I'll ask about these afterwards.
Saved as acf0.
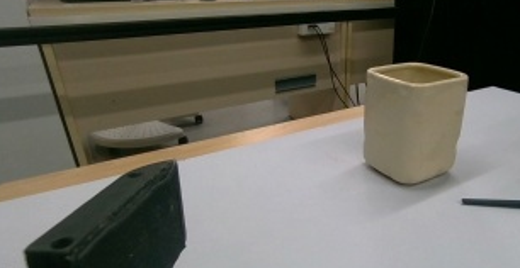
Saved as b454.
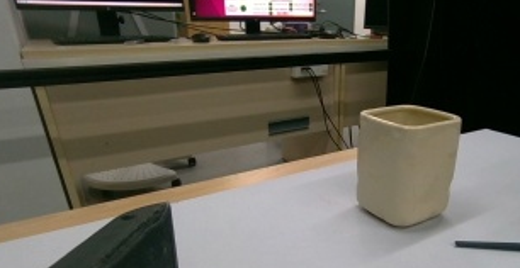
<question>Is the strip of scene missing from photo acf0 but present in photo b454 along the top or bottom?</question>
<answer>Top</answer>
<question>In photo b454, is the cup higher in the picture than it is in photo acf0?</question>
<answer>No</answer>
